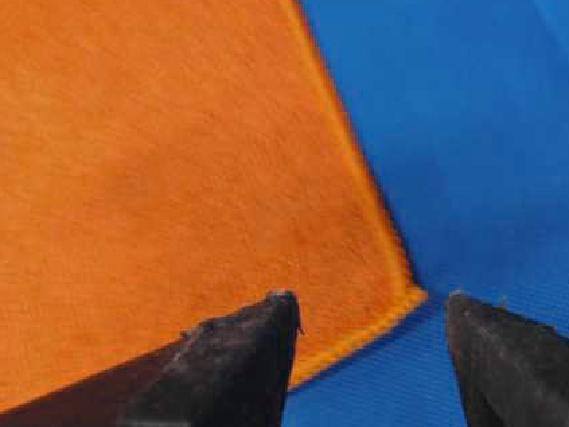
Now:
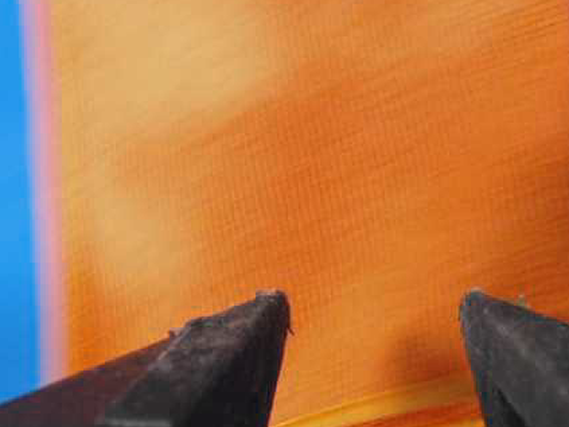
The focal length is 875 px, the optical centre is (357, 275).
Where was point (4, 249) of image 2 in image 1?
out of view
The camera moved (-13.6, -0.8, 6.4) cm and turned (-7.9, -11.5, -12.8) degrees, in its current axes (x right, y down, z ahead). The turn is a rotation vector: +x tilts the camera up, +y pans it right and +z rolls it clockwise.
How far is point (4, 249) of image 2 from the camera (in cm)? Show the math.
In image 1: out of view, so can't triangulate
Depth ≈ 25.2 cm
